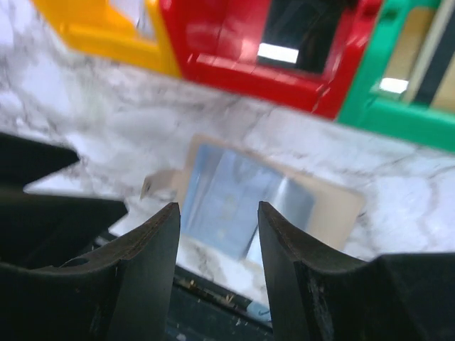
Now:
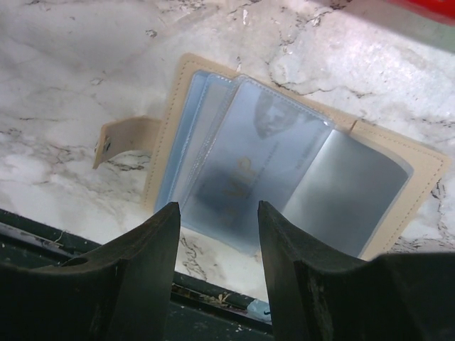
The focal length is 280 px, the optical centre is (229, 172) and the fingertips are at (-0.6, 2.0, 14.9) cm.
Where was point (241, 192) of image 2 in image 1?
[228, 216]
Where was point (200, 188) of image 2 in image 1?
[204, 214]
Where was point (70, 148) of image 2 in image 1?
[133, 188]
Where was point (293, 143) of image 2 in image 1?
[257, 186]
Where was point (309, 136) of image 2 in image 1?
[266, 182]
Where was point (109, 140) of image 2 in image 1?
[150, 183]
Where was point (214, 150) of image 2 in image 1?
[211, 190]
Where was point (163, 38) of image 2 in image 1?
[183, 125]
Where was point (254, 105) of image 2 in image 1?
[232, 163]
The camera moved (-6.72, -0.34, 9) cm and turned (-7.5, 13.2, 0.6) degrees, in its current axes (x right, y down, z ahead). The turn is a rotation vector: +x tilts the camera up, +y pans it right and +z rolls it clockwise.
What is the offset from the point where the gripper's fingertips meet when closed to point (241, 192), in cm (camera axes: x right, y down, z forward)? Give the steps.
Same point in image 1: (228, 216)
Lens distortion: small
Corrected for the turn = (228, 216) rotated by (7.5, -13.2, -0.6) degrees = (163, 180)
Disparity in x = 163 - 241 = -78 px
Pixels from centre = 163 - 229 = -66 px
Depth = (focal length · move right - pixels from centre · move ahead) / disparity = (280 · (-6.72) - (-66) · 9) / (-78) = (-1881.6 - (-594)) / (-78) = -1287.6 / (-78) = 16.5 cm
Right of the camera = (x - centre x) · depth / focal length = (241 - 229) · 16.5 / 280 = 0.7 cm
Down from the camera = (y - centre y) · depth / focal length = (192 - 172) · 16.5 / 280 = 1.2 cm
From the fingertips = (right, down, depth) - fingertips = (0.7, 1.2, 16.5) - (-0.6, 2.0, 14.9) = (1.3, -0.8, 1.6) cm
If I closed now, would that point be between the fingertips? no
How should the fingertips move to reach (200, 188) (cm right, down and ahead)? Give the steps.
Same point in image 1: (204, 214)
Lens distortion: small
Corrected for the turn = (204, 214) rotated by (7.5, -13.2, -0.6) degrees = (137, 179)
Disparity in x = 137 - 200 = -63 px
Pixels from centre = 137 - 229 = -92 px
Depth = (focal length · move right - pixels from centre · move ahead) / disparity = (280 · (-6.72) - (-92) · 9) / (-63) = (-1881.6 - (-828)) / (-63) = -1053.6 / (-63) = 16.7 cm
Right of the camera = (x - centre x) · depth / focal length = (200 - 229) · 16.7 / 280 = -1.7 cm
Down from the camera = (y - centre y) · depth / focal length = (188 - 172) · 16.7 / 280 = 1.0 cm
From the fingertips = (right, down, depth) - fingertips = (-1.7, 1.0, 16.7) - (-0.6, 2.0, 14.9) = (-1.1, -1.0, 1.8) cm
If I closed now, would that point be between the fingertips? no
